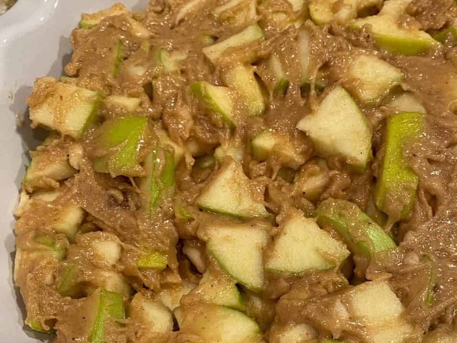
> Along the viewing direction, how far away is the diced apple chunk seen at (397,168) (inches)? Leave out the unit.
12.9
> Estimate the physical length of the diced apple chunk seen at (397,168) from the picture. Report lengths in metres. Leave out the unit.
0.041
